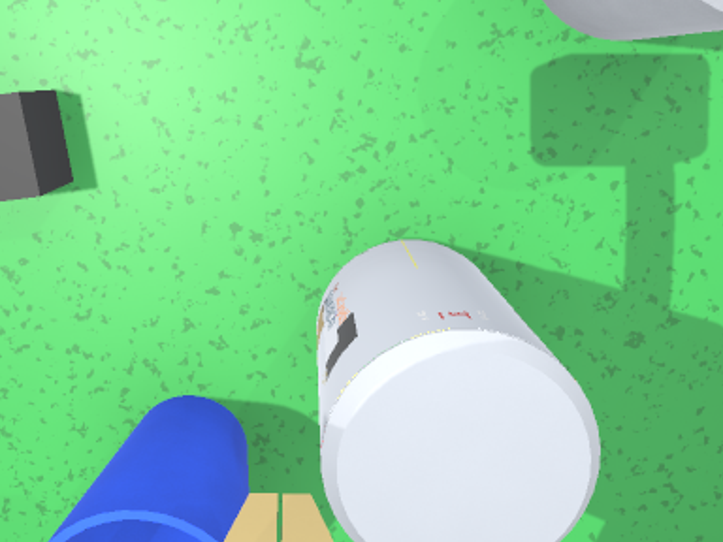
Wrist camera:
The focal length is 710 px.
Input: Which one's further back, point 324,381 or point 191,132? Use a full sentence.
Output: Of point 324,381 and point 191,132, the one farther from the camera is point 191,132.
Input: Work out how far point 324,381 is from the can near 445,418. Measure in cm. Use a full sentence.
Output: The 3D distance between point 324,381 and the can near 445,418 comes to 4.3 centimeters.
Input: Camera-to-can near 445,418 range? Measure in cm. Use a full sentence.
Output: The distance from the camera to the can near 445,418 is 18.9 centimeters.
Input: So how far away from us is point 224,445 in this picture? Measure in cm. Use a full sentence.
Output: The depth of point 224,445 is 27.0 centimeters.
Input: point 673,341 or point 53,147 nearer to camera
Use a full sentence.
Output: Of point 673,341 and point 53,147, the shallower in depth is point 53,147.
Input: depth from camera for point 659,53
Measure in cm. Use a full sentence.
Output: From the viewpoint of this photo, point 659,53 is 27.7 centimeters away.
Input: Let me know the depth of point 8,405. Measure in cm. Use a full sentence.
Output: The camera is separated from point 8,405 by 29.6 centimeters.
